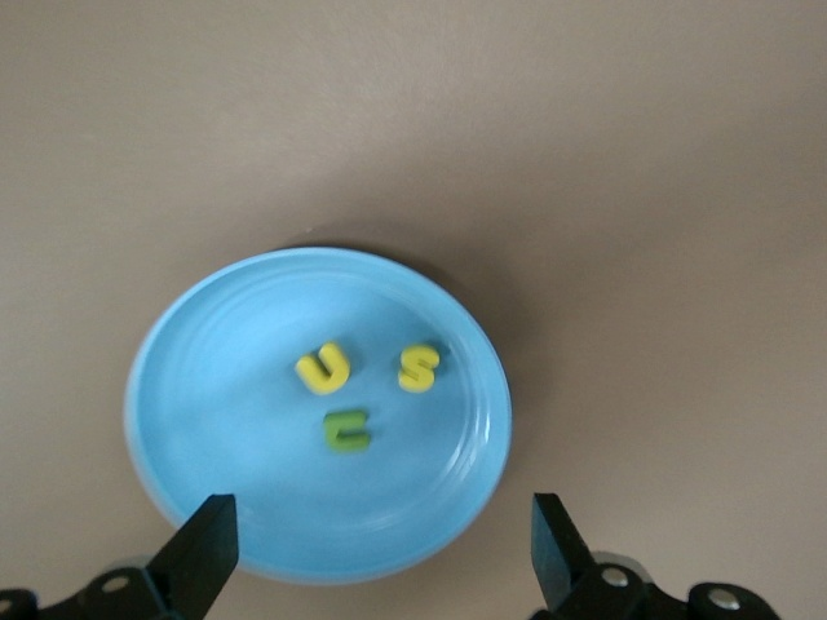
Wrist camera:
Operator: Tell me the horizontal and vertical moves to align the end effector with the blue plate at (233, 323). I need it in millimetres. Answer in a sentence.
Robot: Aligning the claw with the blue plate in the tool frame takes 84mm left and 50mm up.
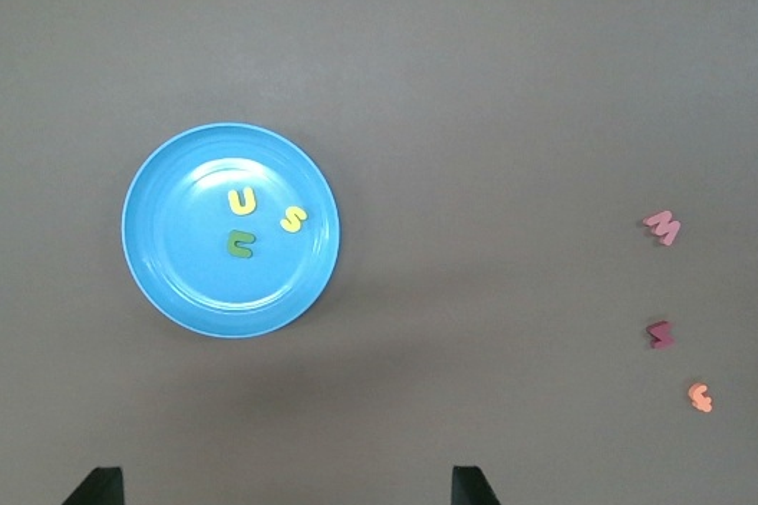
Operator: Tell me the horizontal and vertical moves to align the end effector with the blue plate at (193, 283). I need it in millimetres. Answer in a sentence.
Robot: Aligning the claw with the blue plate in the tool frame takes 115mm left and 16mm up.
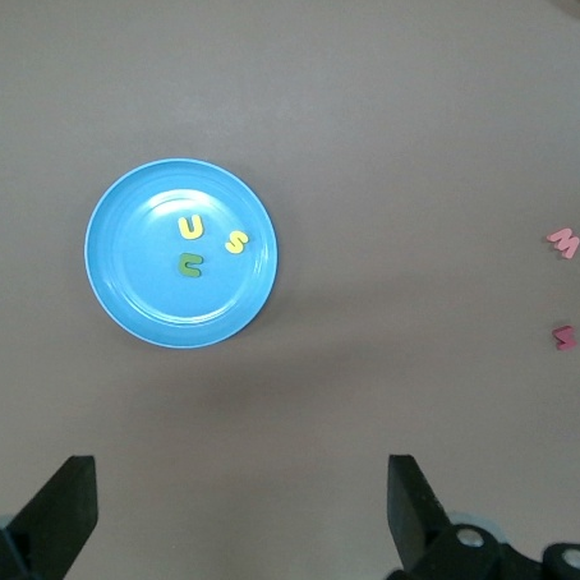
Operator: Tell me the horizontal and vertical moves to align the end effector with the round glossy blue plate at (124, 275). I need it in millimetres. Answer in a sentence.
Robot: Aligning the claw with the round glossy blue plate at (124, 275) in the tool frame takes 150mm left and 34mm up.
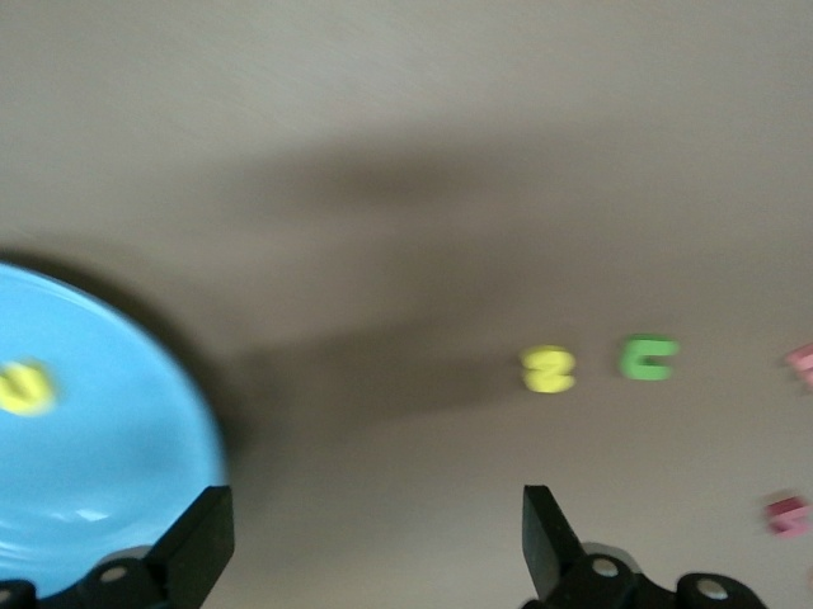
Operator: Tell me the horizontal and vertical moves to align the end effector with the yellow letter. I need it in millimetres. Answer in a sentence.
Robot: Aligning the claw with the yellow letter in the tool frame takes 170mm left and 20mm up.
